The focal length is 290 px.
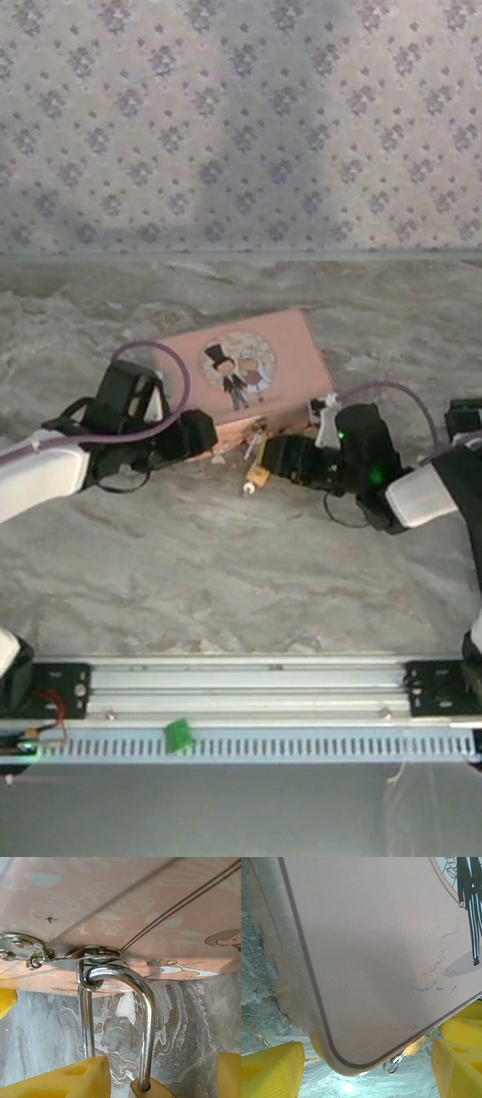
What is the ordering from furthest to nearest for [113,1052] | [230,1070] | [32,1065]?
[32,1065] → [113,1052] → [230,1070]

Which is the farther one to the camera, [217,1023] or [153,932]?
[217,1023]

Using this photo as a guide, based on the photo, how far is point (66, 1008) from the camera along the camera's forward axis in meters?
0.245

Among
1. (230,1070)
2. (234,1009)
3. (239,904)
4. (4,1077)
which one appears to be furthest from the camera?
(4,1077)

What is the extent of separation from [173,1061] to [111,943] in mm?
72

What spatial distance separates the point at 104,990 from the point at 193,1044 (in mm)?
64

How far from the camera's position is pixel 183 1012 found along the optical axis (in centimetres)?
13.0

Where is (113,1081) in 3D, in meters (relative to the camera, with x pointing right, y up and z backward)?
(-0.004, -0.059, -0.171)

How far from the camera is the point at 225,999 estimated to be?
0.110 meters

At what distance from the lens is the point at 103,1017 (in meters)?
0.192

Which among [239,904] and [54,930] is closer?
[239,904]

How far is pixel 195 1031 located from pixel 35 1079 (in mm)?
68

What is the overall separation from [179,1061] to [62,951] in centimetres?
7.1

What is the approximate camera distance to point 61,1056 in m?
0.240

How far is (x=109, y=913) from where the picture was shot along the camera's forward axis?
0.065 m

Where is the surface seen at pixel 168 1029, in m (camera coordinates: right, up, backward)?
(0.022, -0.024, -0.137)

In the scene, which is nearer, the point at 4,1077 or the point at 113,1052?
the point at 113,1052

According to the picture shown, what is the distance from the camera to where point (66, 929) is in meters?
0.077

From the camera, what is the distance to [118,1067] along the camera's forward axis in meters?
0.168

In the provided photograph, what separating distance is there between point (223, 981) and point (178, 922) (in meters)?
0.055

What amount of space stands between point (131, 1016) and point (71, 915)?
104 mm

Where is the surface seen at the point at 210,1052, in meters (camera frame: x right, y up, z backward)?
(0.035, -0.030, -0.113)

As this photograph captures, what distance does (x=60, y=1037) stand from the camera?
0.246m
